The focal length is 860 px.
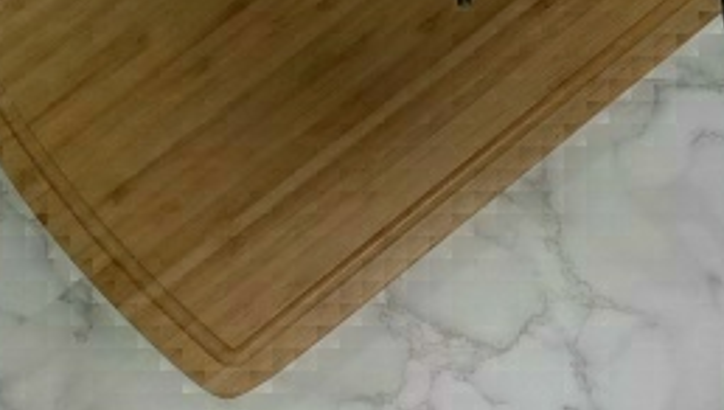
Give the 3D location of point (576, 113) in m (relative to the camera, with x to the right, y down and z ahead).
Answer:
(0.115, -0.049, 0.455)

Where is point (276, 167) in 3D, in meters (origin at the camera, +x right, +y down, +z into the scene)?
(-0.045, -0.020, 0.460)

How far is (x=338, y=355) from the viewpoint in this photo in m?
0.47

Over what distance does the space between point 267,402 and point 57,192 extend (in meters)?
0.16

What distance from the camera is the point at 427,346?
1.533 ft

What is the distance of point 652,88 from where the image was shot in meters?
0.46

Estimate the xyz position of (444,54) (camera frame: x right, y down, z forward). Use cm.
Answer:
(4.4, -8.0, 45.6)

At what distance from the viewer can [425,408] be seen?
1.529ft

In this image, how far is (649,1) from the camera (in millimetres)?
449

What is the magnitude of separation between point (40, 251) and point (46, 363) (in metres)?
0.06

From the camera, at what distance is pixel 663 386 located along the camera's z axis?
45.5 centimetres

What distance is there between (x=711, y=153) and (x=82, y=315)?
0.35m

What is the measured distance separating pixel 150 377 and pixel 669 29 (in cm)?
33.5

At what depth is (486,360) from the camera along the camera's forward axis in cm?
46.4

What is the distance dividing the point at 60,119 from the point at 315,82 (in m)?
0.14

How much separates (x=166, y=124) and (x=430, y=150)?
0.458ft

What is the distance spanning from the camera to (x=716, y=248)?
45.6cm

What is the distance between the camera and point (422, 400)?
0.47 meters
